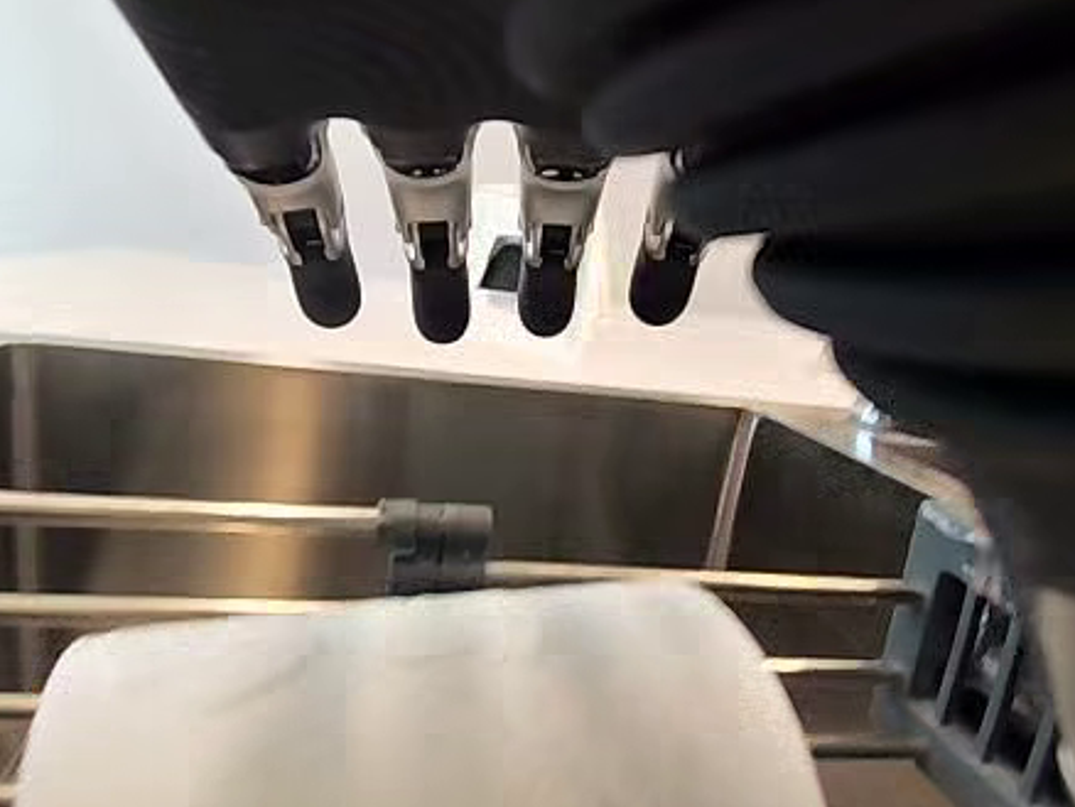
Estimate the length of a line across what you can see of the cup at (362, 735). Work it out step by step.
True size ≈ 8.3 cm
Opposite edges: (33, 735), (803, 735)
Size in the image = 803 - 33 = 770 px
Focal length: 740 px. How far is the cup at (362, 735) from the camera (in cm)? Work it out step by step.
Depth = focal length × true size / size in the image = 740 × 8.3 / 770 = 8.0 cm
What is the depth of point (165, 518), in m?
0.12
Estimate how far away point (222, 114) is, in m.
0.09
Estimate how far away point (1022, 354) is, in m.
0.06
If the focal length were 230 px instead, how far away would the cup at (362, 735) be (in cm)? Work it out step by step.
Depth = focal length × true size / size in the image = 230 × 8.3 / 770 = 2.5 cm
